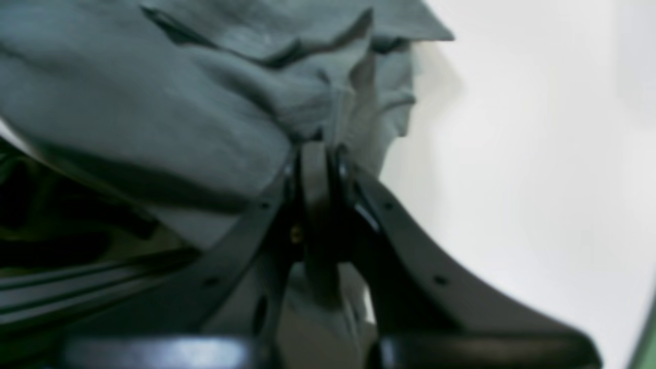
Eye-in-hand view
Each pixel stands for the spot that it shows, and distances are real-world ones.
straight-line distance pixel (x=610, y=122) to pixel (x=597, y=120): 0.9 centimetres.
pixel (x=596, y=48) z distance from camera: 21.8 centimetres.
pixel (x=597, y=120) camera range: 21.0 centimetres.
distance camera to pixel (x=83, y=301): 24.3 centimetres.
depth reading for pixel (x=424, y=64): 22.7 centimetres.
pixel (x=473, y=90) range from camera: 22.1 centimetres.
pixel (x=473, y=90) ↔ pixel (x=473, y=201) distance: 8.8 centimetres.
